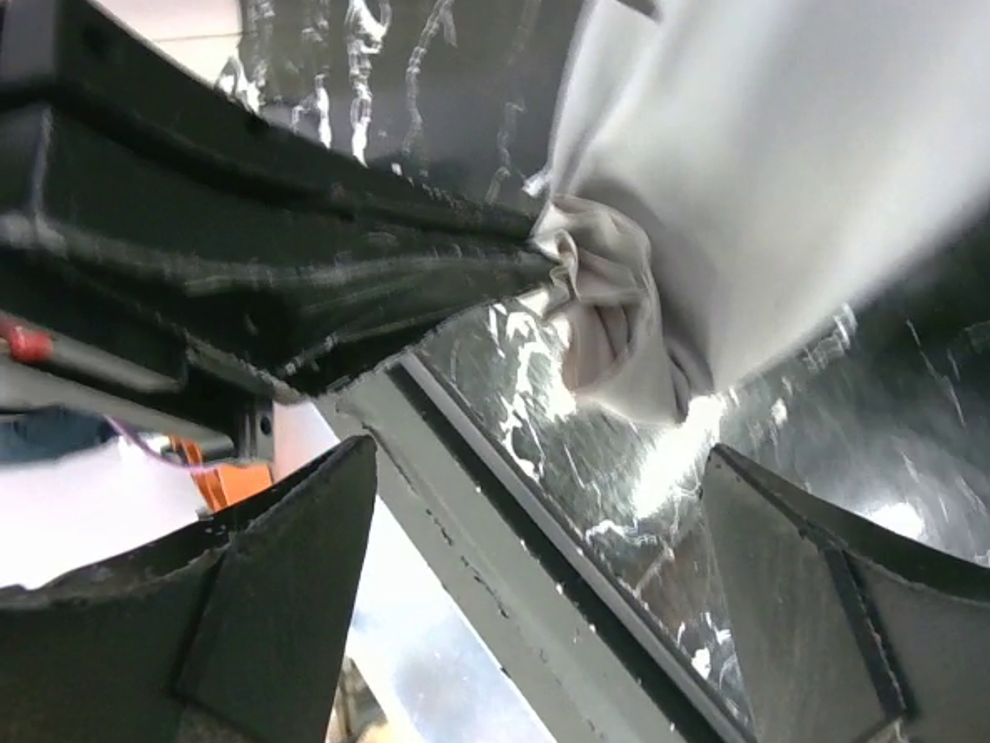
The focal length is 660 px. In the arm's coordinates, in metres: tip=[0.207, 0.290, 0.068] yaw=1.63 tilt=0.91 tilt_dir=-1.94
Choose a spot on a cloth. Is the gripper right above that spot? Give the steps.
Cloth: pixel (777, 132)
Going straight down, the gripper lands at: (642, 396)
Gap right in the image ≈ 0.014 m
Gap up in the image ≈ 0.065 m
Image right, in the arm's axes = (cos(yaw), sin(yaw)) = (cos(1.63), sin(1.63)) = (-0.059, 0.998)
Image up, in the arm's axes = (-sin(yaw), cos(yaw)) = (-0.998, -0.059)
Move = gap right × image right + gap up × image up = 0.014 × (-0.059, 0.998) + 0.065 × (-0.998, -0.059) = (-0.066, 0.010) m
New position = tip + move = (0.207, 0.290) + (-0.066, 0.010) = (0.141, 0.300) m
Length of the move = √((-0.066)² + 0.010²) = 0.067 m
Lined up (within 0.02 m)? 0.067 ≥ 0.02, so no
